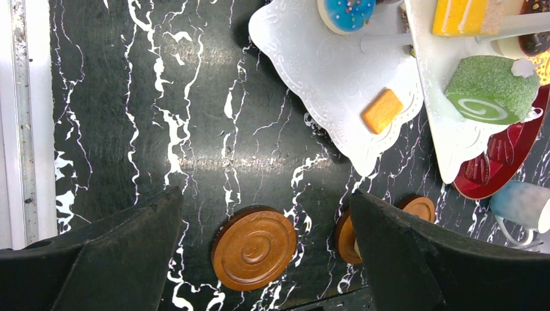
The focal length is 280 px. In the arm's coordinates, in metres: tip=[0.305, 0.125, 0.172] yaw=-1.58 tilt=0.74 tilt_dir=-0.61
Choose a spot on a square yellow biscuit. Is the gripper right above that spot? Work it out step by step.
Square yellow biscuit: at (384, 109)
Going straight down, the gripper lands at: (196, 135)
Offset right in the picture ≈ 0.245 m
Offset up in the picture ≈ 0.016 m
Picture right, in the arm's axes = (cos(yaw), sin(yaw)) = (cos(-1.58), sin(-1.58)) = (-0.009, -1.000)
Picture up, in the arm's axes = (-sin(yaw), cos(yaw)) = (1.000, -0.009)
Move = offset right * picture right + offset up * picture up = 0.245 * (-0.009, -1.000) + 0.016 * (1.000, -0.009) = (0.014, -0.245) m
Goal = tip + move = (0.305, 0.125) + (0.014, -0.245) = (0.319, -0.120) m
Distance to move = sqrt(0.014^2 + (-0.245)^2) = 0.245 m
Lined up (within 0.02 m)? 0.245 >= 0.02, so no
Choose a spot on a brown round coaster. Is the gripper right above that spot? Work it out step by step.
Brown round coaster: at (255, 243)
Going straight down, the gripper lands at: (196, 135)
Offset right in the picture ≈ 0.061 m
Offset up in the picture ≈ -0.139 m
Picture right, in the arm's axes = (cos(yaw), sin(yaw)) = (cos(-1.58), sin(-1.58)) = (-0.009, -1.000)
Picture up, in the arm's axes = (-sin(yaw), cos(yaw)) = (1.000, -0.009)
Move = offset right * picture right + offset up * picture up = 0.061 * (-0.009, -1.000) + (-0.139) * (1.000, -0.009) = (-0.140, -0.060) m
Goal = tip + move = (0.305, 0.125) + (-0.140, -0.060) = (0.165, 0.065) m
Distance to move = sqrt((-0.140)^2 + (-0.060)^2) = 0.152 m
Lined up (within 0.02 m)? 0.152 >= 0.02, so no
